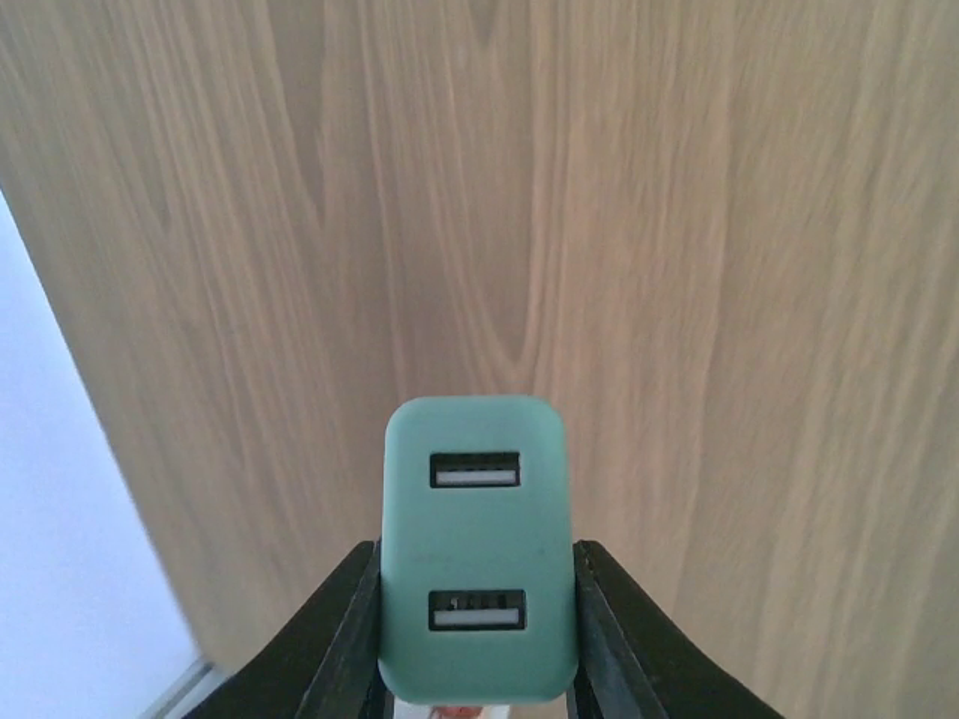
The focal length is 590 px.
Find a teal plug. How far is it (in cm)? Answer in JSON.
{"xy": [477, 622], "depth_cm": 8.1}
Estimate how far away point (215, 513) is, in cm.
34.6
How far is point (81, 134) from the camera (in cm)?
25.8
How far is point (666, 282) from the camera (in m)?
0.168
